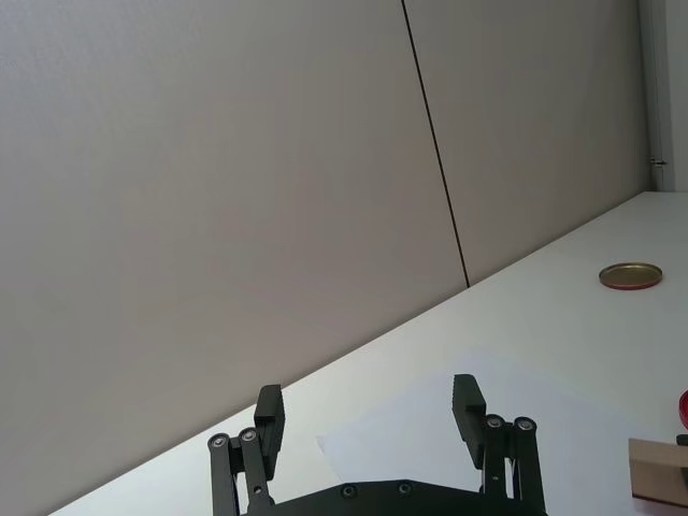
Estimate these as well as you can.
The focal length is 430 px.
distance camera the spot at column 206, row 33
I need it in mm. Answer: ~412 mm
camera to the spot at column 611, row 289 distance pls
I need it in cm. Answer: ~50.1 cm
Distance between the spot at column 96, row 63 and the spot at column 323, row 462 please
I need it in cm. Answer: ~40.0 cm
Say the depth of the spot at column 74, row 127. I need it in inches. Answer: ~14.5 in
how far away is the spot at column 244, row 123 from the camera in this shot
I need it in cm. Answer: ~43.8 cm
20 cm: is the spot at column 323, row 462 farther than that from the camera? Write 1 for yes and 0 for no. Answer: 1
